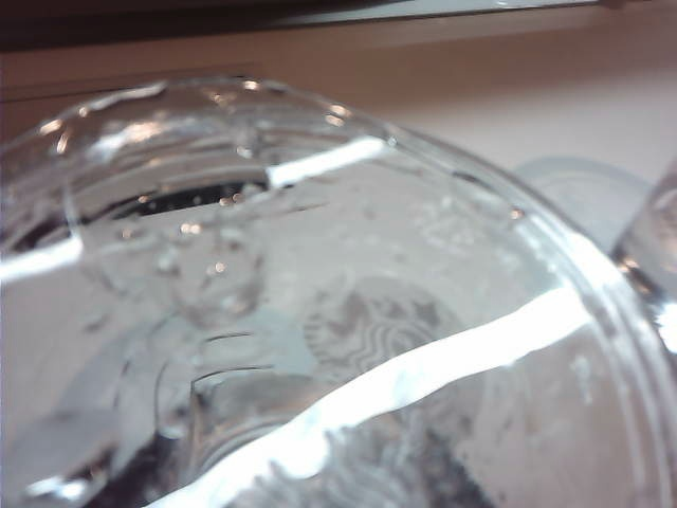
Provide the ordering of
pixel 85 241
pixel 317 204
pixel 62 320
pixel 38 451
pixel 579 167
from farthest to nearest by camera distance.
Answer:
pixel 579 167 > pixel 317 204 > pixel 85 241 > pixel 62 320 > pixel 38 451

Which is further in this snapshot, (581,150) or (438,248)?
(581,150)

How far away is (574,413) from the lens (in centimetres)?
17.2

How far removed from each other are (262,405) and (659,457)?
0.136 metres

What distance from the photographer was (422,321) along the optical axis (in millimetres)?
188

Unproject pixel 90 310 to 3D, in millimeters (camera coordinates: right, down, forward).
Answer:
(-94, 20, 176)

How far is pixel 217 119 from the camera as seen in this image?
24.7 centimetres

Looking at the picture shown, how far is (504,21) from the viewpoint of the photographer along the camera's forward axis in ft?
1.191

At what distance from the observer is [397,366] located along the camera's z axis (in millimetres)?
175

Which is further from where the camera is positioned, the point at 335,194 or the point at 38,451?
the point at 335,194

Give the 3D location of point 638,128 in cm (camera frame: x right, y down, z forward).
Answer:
(17.6, -7.7, 29.2)

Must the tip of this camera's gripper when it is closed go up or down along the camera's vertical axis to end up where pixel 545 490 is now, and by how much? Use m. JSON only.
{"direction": "down", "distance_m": 0.037}

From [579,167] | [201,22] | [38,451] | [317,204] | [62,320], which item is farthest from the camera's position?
[201,22]

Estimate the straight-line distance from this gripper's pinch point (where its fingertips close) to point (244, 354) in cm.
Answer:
8.1

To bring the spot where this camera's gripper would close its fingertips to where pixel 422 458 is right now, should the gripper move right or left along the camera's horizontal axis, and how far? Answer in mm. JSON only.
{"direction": "right", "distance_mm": 33}

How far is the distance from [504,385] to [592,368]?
38 mm

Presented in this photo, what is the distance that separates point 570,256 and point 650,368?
2.33 inches

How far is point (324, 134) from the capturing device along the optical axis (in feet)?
0.825

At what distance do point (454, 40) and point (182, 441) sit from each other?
30.3 centimetres

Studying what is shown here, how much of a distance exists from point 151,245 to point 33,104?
111mm

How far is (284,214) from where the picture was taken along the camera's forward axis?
8.51 inches

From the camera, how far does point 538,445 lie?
163 millimetres

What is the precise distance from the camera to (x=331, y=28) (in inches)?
12.79

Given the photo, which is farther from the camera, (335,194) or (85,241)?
(335,194)

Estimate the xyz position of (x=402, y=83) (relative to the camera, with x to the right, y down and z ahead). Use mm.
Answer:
(33, -105, 293)

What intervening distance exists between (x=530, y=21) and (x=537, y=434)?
32.3 cm

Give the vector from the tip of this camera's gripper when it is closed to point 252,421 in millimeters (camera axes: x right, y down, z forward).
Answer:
(-22, 16, 62)
